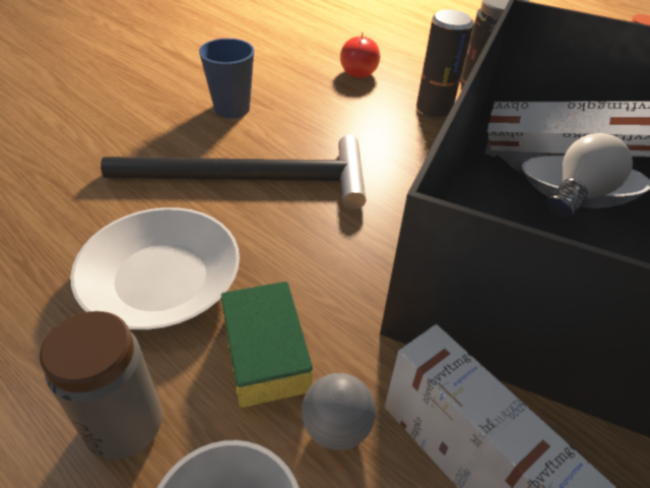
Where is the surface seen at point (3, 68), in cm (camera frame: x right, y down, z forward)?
(-48.1, -26.2, 80.9)

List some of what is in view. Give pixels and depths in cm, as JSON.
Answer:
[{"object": "bulb", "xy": [590, 172], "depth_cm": 48.0}, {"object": "cup", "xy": [229, 75], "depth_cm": 68.6}, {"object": "hammer", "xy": [251, 170], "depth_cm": 63.2}, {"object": "ball", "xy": [338, 411], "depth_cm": 38.9}]

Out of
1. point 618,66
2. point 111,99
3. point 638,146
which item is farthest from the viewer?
point 111,99

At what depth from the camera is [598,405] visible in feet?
1.446

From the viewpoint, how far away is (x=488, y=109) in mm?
738

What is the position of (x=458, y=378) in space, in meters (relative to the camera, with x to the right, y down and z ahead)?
(0.093, 0.093, 0.375)

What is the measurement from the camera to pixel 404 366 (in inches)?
15.44

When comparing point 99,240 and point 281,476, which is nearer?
point 281,476

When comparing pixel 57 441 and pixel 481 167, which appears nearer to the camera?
pixel 57 441

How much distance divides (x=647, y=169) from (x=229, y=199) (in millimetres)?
531

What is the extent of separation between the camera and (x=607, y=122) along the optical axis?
0.571 m

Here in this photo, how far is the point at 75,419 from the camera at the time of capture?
0.363 metres

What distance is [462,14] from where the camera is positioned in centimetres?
68.8

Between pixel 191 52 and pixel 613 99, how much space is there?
0.619 metres

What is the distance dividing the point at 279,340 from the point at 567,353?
0.226 m

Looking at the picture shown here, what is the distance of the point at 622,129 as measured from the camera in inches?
22.12

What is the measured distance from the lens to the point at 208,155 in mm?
681

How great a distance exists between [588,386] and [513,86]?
0.420 m
